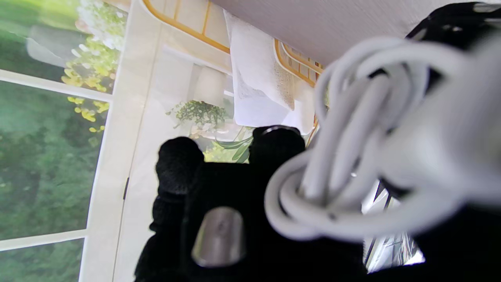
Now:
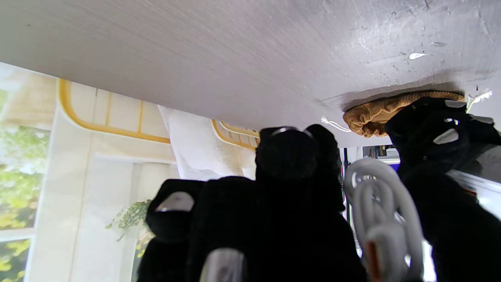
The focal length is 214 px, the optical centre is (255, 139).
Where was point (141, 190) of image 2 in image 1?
[198, 91]
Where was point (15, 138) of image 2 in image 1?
[100, 13]
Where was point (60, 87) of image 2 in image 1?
out of view
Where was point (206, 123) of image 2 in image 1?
[267, 42]
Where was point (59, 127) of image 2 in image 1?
[135, 11]
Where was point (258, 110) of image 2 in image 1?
[328, 29]
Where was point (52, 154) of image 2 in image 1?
[128, 35]
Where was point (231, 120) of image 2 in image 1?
[295, 41]
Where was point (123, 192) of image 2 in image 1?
[181, 88]
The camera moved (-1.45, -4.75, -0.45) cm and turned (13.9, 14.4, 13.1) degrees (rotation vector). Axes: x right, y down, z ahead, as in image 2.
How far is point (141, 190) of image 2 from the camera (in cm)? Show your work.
Same point in image 1: (198, 91)
Lens distortion: small
Without the rotation = (198, 91) rotated by (-13.9, -14.4, -13.1) degrees = (132, 163)
Disparity in y = 163 − 190 = -27 px
Pixels from centre = 163 − 139 = 24 px
Depth = (focal length × move down − pixels from centre × move ahead) / disparity = (214 × (-4.75) − 24 × (-0.45)) / (-27) = (-1016.5 − (-10.8)) / (-27) = -1005.7 / (-27) = 37.2 cm
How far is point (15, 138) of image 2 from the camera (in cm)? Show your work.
Same point in image 1: (100, 13)
Lens distortion: too large to triangulate
Depth by eye ≈ 26.3 cm
